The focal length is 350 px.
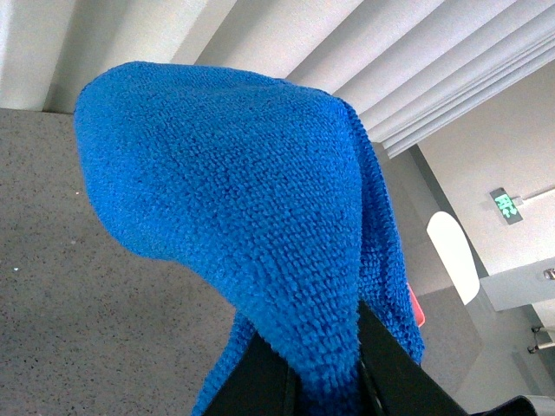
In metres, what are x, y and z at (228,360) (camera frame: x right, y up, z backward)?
(-0.012, -0.036, -0.084)

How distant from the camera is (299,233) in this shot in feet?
0.256

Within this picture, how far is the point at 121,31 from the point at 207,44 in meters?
0.123

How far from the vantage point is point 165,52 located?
410mm

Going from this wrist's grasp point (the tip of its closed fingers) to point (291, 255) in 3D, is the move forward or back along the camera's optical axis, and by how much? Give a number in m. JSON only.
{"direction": "back", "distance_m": 0.028}

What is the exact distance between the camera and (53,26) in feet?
1.131

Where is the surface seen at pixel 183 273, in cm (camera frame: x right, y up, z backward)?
(-12.7, -8.1, -46.7)

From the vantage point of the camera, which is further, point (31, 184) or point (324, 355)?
point (31, 184)

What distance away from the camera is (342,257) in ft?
0.259

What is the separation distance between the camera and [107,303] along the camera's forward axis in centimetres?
38.8

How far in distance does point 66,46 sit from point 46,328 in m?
0.310

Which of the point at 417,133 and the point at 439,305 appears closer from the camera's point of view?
the point at 439,305

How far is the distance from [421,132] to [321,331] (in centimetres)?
106.2

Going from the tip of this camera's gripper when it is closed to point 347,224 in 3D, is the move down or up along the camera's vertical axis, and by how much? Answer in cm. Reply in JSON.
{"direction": "up", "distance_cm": 1.8}

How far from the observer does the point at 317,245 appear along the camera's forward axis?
77mm

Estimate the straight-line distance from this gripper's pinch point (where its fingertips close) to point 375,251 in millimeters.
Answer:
27

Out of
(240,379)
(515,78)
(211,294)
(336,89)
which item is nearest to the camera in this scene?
(240,379)

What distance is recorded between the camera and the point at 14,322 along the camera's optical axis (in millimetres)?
327

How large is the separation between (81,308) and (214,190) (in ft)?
1.187

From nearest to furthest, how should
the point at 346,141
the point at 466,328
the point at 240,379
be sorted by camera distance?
the point at 240,379
the point at 346,141
the point at 466,328

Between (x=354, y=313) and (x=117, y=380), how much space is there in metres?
0.370

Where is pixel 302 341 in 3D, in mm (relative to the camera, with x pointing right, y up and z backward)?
(5, -25, -66)

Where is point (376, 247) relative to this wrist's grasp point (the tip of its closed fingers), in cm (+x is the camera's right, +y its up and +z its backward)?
(2.3, 1.0, -1.1)

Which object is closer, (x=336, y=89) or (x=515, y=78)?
(x=336, y=89)

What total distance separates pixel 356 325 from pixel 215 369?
38 millimetres

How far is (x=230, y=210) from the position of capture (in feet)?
0.263

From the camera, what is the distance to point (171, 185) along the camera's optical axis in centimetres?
8.8
